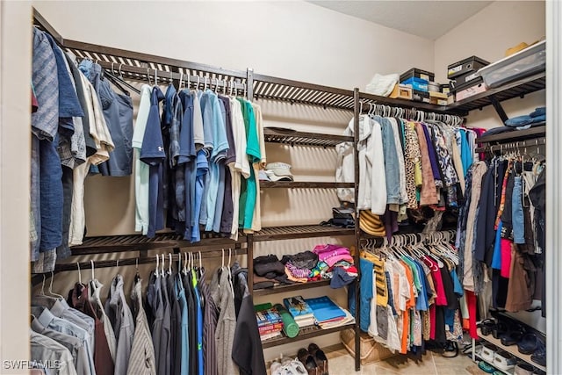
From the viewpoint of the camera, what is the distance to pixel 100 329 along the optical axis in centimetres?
96

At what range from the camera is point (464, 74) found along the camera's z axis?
1806 mm

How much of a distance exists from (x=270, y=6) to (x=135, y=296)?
6.87 ft

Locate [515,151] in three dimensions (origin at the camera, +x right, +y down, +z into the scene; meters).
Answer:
(1.59, -0.24, 1.58)

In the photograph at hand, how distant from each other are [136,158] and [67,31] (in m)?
0.90

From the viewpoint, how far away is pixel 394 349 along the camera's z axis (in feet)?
5.10

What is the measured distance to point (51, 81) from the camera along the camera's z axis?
71 centimetres

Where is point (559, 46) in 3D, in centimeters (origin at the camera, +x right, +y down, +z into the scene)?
(37, -19, 31)

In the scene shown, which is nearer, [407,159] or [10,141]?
[10,141]

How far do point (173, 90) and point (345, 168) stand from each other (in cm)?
123

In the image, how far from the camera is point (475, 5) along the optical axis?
189 centimetres

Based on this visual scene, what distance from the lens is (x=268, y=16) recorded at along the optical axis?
1753 mm

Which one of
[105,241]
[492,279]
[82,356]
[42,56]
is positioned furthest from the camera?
[492,279]

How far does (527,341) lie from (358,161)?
148cm

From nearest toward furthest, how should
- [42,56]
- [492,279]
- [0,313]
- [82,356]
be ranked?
[0,313] < [42,56] < [82,356] < [492,279]

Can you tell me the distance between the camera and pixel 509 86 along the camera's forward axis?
4.88 feet

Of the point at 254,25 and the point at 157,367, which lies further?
the point at 254,25

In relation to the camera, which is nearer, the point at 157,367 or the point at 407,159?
the point at 157,367

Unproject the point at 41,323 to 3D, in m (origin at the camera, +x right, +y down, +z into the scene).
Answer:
(-0.90, 0.51, 0.87)

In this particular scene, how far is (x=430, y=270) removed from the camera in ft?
5.26

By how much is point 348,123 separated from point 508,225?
1.24 m

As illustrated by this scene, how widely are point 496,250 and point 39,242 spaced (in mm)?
2143

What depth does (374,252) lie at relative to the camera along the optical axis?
1742mm
